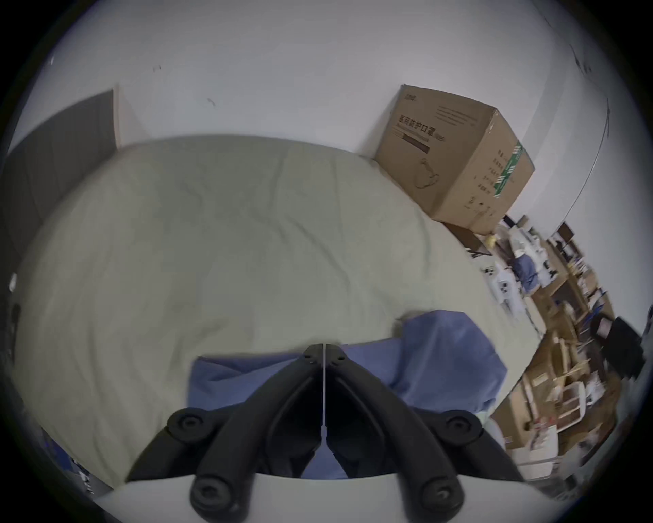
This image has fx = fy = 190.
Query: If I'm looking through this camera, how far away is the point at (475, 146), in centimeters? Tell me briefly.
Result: It's about 43.3 centimeters away.
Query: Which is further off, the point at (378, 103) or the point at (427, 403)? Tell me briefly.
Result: The point at (378, 103) is further away.
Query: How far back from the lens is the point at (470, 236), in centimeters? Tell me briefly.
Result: Roughly 69.7 centimeters.
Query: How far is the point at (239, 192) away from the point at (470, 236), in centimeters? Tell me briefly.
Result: Straight line: 88.8 centimeters.
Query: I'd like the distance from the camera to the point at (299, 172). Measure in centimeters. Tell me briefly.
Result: Roughly 57.8 centimeters from the viewpoint.
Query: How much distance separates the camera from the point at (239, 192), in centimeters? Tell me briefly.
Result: Depth: 41.6 centimeters.
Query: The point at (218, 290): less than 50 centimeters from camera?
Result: yep
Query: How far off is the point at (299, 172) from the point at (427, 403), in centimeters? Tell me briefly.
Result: Just about 65.9 centimeters.
